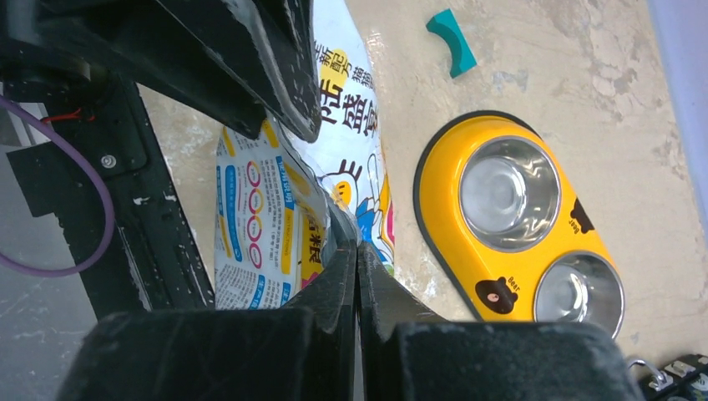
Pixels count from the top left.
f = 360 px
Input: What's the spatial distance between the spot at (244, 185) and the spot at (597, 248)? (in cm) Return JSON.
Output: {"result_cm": 44.3}
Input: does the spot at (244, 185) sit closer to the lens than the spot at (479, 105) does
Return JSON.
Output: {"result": true}
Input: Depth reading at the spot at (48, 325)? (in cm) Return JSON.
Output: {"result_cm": 35.3}
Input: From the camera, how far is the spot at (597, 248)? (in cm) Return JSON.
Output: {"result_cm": 46.1}
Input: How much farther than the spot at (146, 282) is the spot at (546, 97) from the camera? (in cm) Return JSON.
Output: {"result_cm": 11.8}
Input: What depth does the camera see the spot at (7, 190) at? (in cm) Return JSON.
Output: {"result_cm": 34.5}
